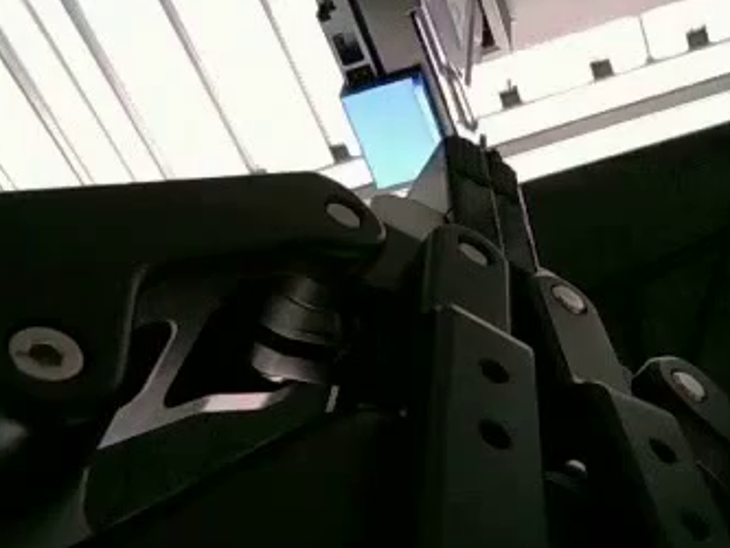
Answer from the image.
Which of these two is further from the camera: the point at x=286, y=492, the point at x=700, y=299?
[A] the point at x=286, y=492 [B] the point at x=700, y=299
B
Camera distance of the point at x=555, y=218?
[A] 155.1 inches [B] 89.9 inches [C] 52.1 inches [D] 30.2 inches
C
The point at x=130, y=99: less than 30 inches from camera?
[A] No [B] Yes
B
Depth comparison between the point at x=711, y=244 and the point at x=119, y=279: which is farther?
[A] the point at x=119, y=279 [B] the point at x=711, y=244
B
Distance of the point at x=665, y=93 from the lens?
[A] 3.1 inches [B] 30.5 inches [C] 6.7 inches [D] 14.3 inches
D
